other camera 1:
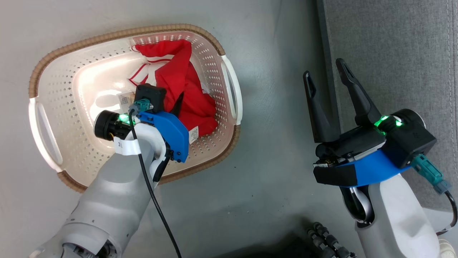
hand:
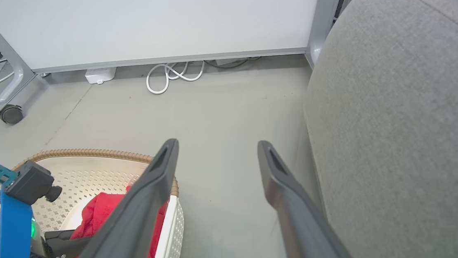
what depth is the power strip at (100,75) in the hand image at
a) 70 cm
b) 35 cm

a

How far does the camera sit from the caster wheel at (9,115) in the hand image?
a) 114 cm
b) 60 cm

b

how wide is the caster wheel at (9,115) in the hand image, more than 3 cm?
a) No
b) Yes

b

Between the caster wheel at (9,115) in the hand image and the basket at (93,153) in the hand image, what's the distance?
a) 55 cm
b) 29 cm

a

